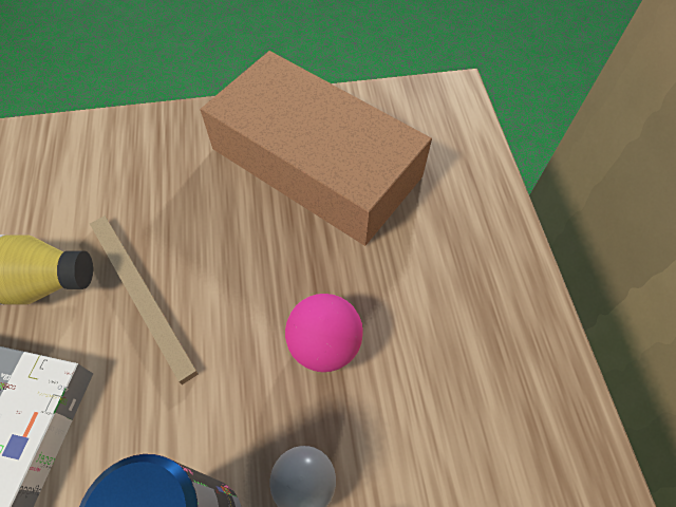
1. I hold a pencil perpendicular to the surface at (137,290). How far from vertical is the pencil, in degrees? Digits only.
0
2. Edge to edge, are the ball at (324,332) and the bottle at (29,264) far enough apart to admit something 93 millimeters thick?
yes
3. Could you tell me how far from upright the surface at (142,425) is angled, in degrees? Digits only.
90
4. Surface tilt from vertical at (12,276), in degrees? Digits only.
45
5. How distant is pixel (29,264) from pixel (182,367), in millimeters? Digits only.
136
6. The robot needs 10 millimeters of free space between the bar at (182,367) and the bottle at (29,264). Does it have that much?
yes
